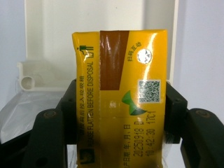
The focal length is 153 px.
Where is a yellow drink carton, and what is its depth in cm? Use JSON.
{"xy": [120, 97], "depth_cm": 7.1}
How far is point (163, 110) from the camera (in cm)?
7.3
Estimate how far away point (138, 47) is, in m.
0.069
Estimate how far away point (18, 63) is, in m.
0.184
